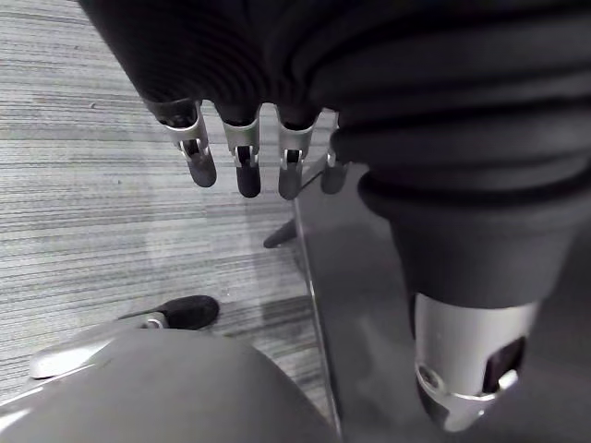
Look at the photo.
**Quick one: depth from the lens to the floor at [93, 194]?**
0.52 meters.

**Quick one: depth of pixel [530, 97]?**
0.04 meters.

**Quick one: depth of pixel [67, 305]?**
0.48 meters.

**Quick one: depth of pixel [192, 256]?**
0.57 meters.

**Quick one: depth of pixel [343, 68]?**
0.05 meters.

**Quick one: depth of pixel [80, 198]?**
0.51 meters.

